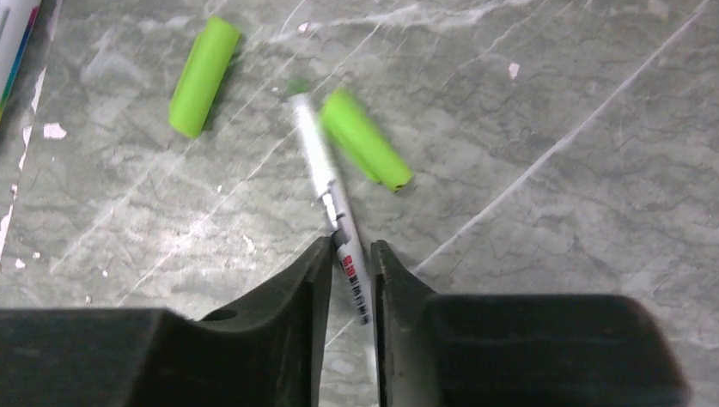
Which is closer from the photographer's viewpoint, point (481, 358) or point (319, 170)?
point (481, 358)

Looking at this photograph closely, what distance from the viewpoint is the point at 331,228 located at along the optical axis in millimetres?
151

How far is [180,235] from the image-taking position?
6.08 inches

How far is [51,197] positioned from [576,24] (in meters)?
0.214

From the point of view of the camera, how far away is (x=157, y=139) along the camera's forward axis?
146 millimetres

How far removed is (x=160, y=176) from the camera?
0.149 m

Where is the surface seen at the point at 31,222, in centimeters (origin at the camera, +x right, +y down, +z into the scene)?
(-13.5, 0.8, 15.5)

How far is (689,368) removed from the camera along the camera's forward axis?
0.163 meters

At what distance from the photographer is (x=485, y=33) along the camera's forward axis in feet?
0.441

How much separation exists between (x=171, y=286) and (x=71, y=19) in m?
0.108

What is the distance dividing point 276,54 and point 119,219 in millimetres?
93

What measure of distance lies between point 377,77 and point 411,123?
0.069 feet

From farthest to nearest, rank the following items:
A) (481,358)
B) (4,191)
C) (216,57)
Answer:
(4,191) → (216,57) → (481,358)

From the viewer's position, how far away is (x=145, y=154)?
0.147 metres

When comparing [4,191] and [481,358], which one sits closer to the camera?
[481,358]

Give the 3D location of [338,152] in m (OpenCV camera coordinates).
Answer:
(-0.008, -0.020, 0.145)

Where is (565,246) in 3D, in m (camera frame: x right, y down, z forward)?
(0.085, 0.018, 0.151)

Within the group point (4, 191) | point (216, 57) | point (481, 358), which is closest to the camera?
point (481, 358)

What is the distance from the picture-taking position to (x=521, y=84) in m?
0.138

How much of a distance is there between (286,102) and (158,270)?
90 millimetres

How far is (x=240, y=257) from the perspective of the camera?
0.511ft

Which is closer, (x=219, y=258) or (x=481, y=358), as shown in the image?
(x=481, y=358)

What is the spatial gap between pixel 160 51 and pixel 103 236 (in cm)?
7.9
